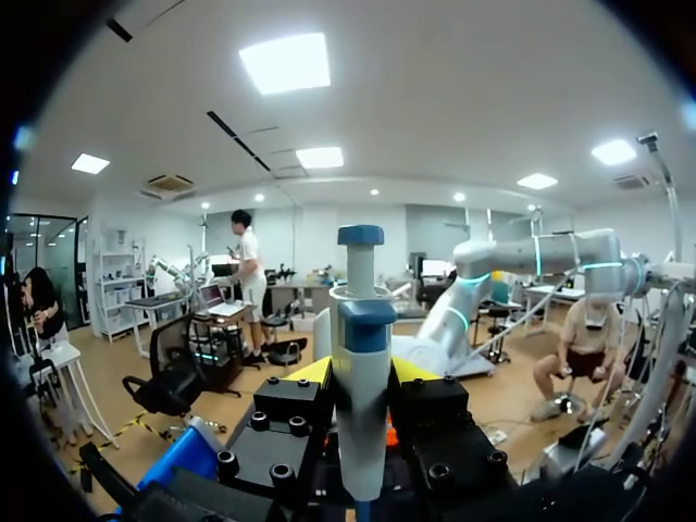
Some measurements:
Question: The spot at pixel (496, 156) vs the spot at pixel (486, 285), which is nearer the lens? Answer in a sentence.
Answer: That would be the spot at pixel (486, 285).

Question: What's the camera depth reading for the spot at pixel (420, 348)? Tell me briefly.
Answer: Looks like 0.32 metres.

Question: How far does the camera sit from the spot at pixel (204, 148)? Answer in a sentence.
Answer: I'd estimate 2.05 metres.

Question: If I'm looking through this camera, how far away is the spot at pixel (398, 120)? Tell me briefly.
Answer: 2.01 metres.

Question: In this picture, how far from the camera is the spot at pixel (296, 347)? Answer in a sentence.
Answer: The depth is 1.80 metres.

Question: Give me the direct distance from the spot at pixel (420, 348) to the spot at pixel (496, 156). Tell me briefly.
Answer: Straight line: 3.33 metres.

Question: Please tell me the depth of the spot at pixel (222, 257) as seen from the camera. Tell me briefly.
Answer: 5.26 metres from the camera.

